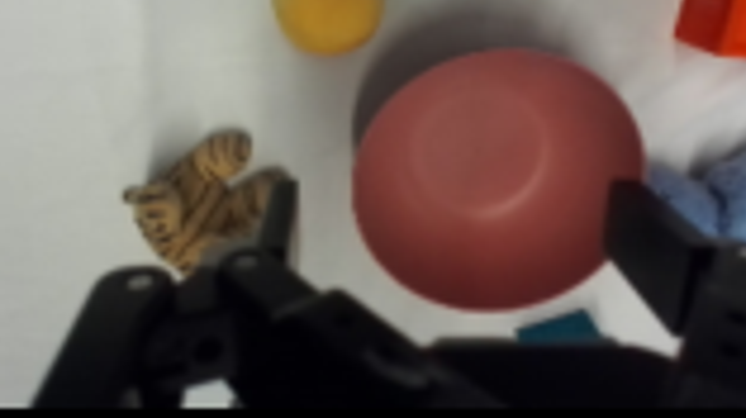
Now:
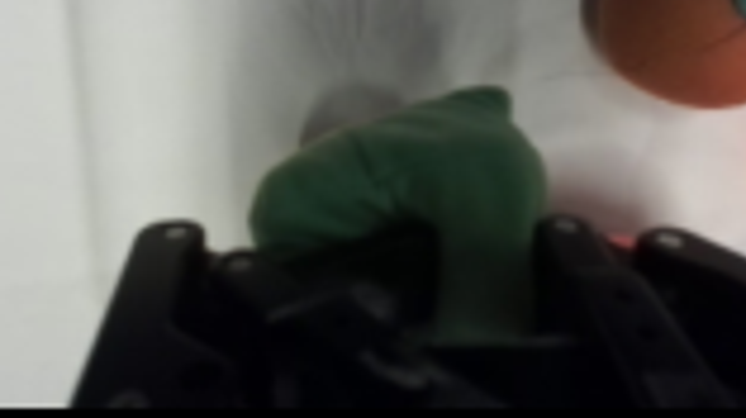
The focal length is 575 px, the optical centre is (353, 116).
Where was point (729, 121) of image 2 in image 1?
out of view
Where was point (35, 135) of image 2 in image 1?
out of view
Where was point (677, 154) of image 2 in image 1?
[605, 2]
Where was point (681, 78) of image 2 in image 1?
out of view
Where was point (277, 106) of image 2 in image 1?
out of view
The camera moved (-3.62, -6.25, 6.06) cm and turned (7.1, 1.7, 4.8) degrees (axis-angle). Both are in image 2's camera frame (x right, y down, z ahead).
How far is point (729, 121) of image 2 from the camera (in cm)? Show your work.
Match in image 1: out of view, so can't triangulate
Depth ≈ 32.6 cm
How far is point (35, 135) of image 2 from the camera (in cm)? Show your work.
Match in image 1: out of view, so can't triangulate
Depth ≈ 31.5 cm
